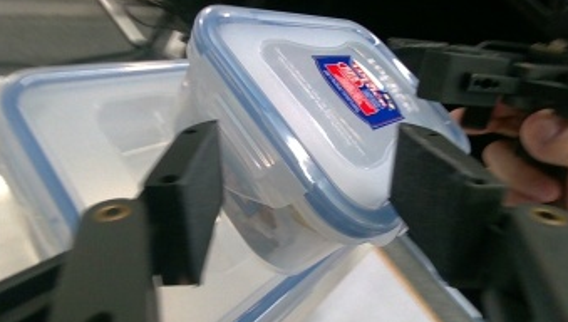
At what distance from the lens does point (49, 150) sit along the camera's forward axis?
104 millimetres

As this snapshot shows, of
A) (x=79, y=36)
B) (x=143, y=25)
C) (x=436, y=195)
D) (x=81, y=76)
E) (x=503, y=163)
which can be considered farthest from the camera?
(x=143, y=25)

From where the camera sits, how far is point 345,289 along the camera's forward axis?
0.509 metres

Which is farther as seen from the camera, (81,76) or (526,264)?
(81,76)

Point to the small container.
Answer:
(322,116)

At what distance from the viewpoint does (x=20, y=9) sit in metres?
1.388

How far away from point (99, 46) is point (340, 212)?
167.0 cm

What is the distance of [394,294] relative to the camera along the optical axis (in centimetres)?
55.6

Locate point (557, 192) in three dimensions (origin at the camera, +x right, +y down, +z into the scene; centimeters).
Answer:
(16.3, 1.8, 21.5)

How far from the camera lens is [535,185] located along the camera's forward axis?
219 mm

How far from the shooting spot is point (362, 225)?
107 mm

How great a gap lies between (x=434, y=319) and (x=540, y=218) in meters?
0.584

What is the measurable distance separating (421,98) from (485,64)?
3.3cm

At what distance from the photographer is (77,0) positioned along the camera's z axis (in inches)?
62.68

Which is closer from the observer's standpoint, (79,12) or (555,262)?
(555,262)

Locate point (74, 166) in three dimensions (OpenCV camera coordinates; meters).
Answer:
(-0.062, 0.002, 0.107)

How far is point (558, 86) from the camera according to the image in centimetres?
16.9

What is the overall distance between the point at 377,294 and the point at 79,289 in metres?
0.540
